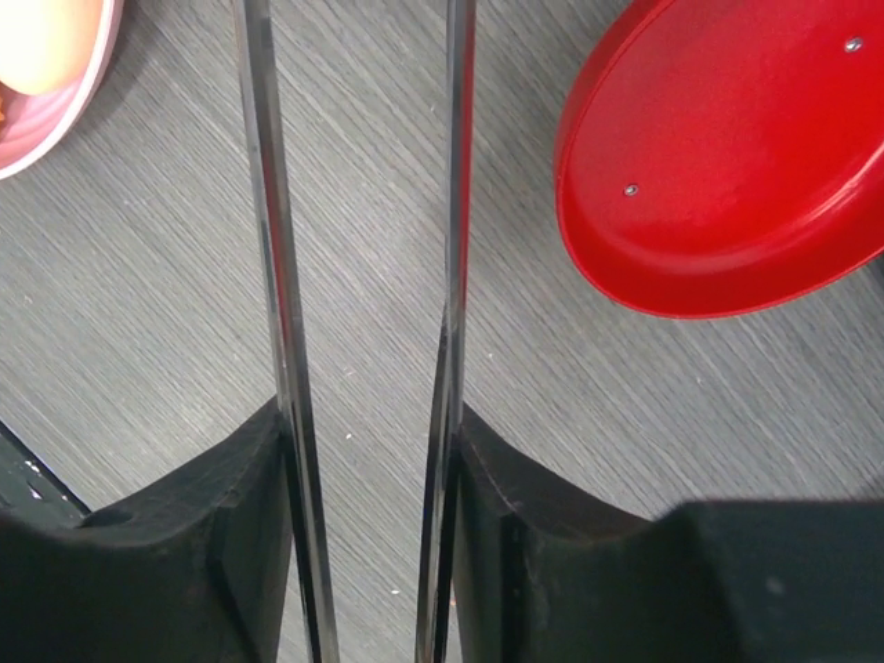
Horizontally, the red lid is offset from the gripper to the right.
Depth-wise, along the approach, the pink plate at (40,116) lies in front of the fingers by 14 cm.
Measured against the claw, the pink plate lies left.
